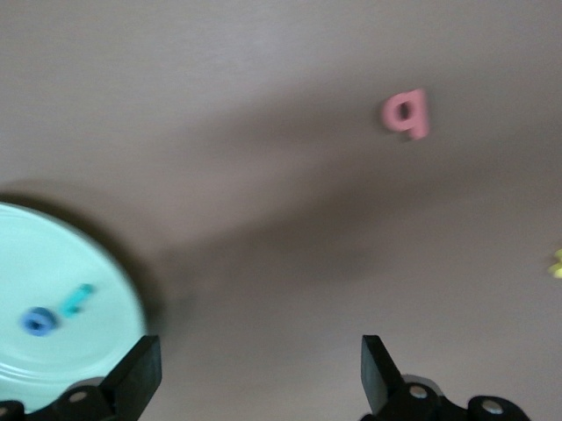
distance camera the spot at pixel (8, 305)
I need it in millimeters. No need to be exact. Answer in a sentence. Measured from the camera, the spot at pixel (8, 305) is 275 millimetres away.
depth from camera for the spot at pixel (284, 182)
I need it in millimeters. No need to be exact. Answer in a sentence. From the lens, the spot at pixel (284, 182) is about 246 millimetres away.
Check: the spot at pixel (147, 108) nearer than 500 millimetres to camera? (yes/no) yes
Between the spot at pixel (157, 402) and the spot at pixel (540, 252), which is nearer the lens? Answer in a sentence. Of the spot at pixel (540, 252) and the spot at pixel (157, 402), the shallower in depth is the spot at pixel (540, 252).
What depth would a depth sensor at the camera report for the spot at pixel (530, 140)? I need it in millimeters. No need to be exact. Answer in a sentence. The photo places the spot at pixel (530, 140) at a depth of 238 millimetres.
